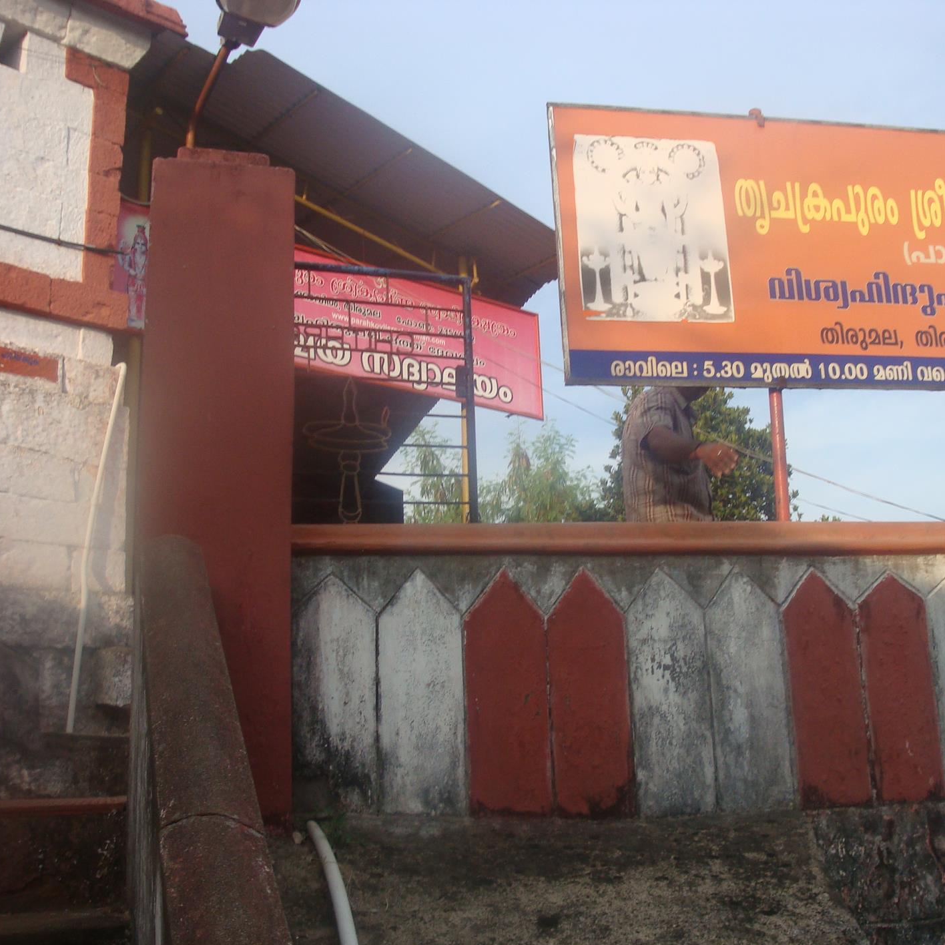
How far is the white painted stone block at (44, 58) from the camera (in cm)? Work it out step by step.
Edges: (30, 31), (30, 79)
Physical size ≈ 27.7 cm
Apparent size = 79 − 31 = 48 px
Focal length ≈ 1050 px
Distance = focal length × physical size / apparent size = 1050 × 27.7 / 48 = 605.9 cm
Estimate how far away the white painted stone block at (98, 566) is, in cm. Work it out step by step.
Edges: (85, 541), (85, 599)
Physical size ≈ 30.9 cm
Apparent size = 599 − 541 = 58 px
Distance = focal length × physical size / apparent size = 1050 × 30.9 / 58 = 559.4 cm
